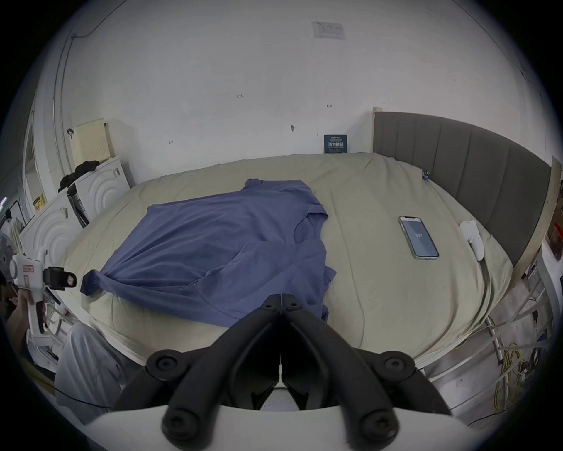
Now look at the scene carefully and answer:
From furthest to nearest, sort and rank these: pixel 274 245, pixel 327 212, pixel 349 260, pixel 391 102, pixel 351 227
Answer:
1. pixel 391 102
2. pixel 327 212
3. pixel 351 227
4. pixel 274 245
5. pixel 349 260

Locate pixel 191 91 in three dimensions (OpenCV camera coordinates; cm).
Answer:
(-67.7, -100.3, 85.3)

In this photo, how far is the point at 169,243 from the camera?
0.367 metres

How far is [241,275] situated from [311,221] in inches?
8.25

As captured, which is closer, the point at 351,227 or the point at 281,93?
the point at 351,227

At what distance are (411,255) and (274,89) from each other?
1.206 metres

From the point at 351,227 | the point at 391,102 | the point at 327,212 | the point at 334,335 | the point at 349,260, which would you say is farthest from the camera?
the point at 391,102

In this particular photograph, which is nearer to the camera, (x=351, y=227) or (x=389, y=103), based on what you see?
(x=351, y=227)

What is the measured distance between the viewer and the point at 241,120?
1.017 metres

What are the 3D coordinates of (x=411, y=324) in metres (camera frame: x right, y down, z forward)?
(0.199, 0.151, 0.174)

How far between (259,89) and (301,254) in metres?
1.161

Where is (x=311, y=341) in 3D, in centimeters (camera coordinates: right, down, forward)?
(1.3, 5.1, 6.2)

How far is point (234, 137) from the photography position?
1.092 meters

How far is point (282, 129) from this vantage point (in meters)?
1.064

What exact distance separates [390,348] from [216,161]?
4.609 ft

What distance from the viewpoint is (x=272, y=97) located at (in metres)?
0.925

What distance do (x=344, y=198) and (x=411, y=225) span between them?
21.1 centimetres

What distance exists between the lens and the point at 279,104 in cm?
95.5

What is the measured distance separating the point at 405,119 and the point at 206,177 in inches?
43.43

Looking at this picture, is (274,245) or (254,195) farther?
(254,195)

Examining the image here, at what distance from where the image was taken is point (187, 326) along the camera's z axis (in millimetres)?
210

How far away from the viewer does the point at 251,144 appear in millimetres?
1121

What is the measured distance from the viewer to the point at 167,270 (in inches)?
11.35
